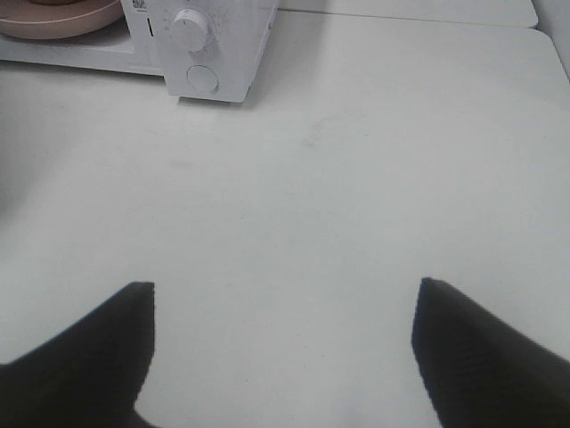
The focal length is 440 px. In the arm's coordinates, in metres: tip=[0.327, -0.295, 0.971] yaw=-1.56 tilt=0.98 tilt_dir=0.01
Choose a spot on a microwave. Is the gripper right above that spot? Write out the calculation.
Microwave: at (217, 44)
Going straight down, the gripper lands: below the image
Gap right in the image ~ -0.063 m
Gap up in the image ~ 0.354 m
Image right, in the arm's axes = (cos(yaw), sin(yaw)) = (cos(-1.56), sin(-1.56)) = (0.011, -1.000)
Image up, in the arm's axes = (-sin(yaw), cos(yaw)) = (1.000, 0.011)
Move = gap right * image right + gap up * image up = -0.063 * (0.011, -1.000) + 0.354 * (1.000, 0.011) = (0.353, 0.067) m
Target = tip + move = (0.327, -0.295) + (0.353, 0.067) = (0.680, -0.228) m
Length of the move = sqrt(0.353**2 + 0.067**2) = 0.359 m
Lined up (within 0.02 m)? 0.359 >= 0.02, so no
